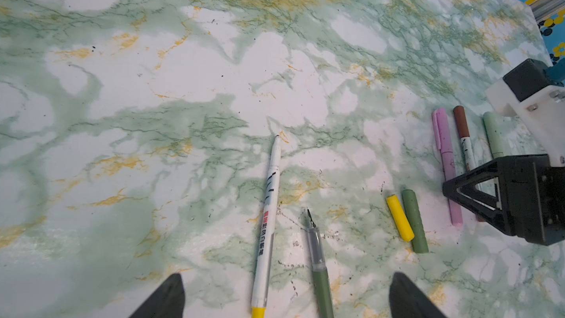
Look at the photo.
Which side of the photo, bottom or top, should a crop start from so that the white pen located at (267, 227) disappears before the dark green pen located at (323, 296)? Top
Imagine wiping the image blank with a sideways stroke beginning at the left border. Does the dark green cap located at (415, 219) vanish ahead of the centre point? No
If the photo is flipped horizontally, on which side of the dark green pen located at (323, 296) would the dark green cap located at (415, 219) appear: left or right? Left
